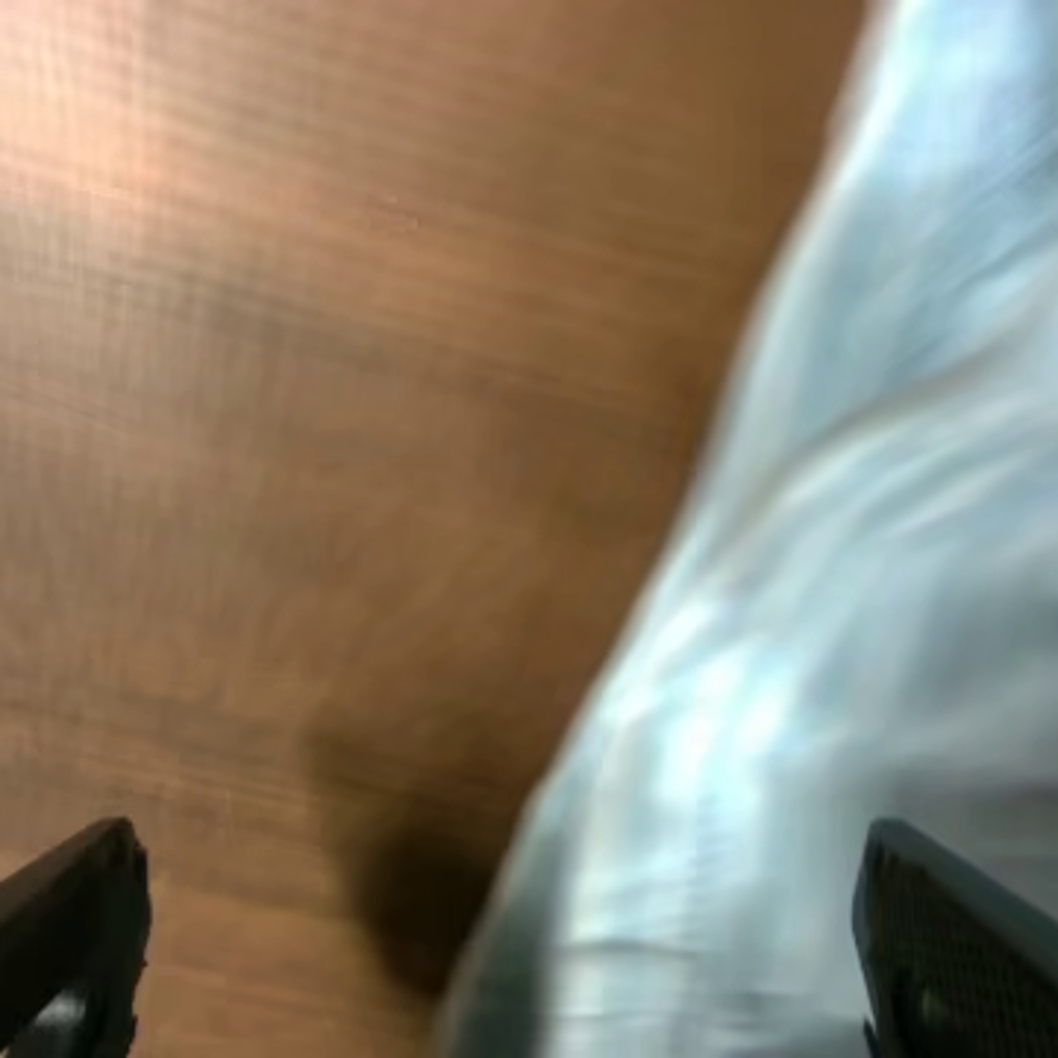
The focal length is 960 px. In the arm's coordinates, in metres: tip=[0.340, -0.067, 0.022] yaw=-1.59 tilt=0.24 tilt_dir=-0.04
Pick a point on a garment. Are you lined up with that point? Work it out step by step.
Garment: at (1041, 618)
Where the gripper would land: (502, 729)
Gap right in the picture: about 0.071 m
Gap up in the picture: about 0.015 m
Picture right, in the arm's axes = (cos(yaw), sin(yaw)) = (cos(-1.59), sin(-1.59)) = (-0.019, -1.000)
Picture up, in the arm's axes = (-sin(yaw), cos(yaw)) = (1.000, -0.019)
Move = gap right * picture right + gap up * picture up = 0.071 * (-0.019, -1.000) + 0.015 * (1.000, -0.019) = (0.014, -0.071) m
Goal = tip + move = (0.340, -0.067) + (0.014, -0.071) = (0.354, -0.138) m
Distance to move = sqrt(0.014^2 + (-0.071)^2) = 0.072 m
Lined up (within 0.02 m)? 0.072 >= 0.02, so no
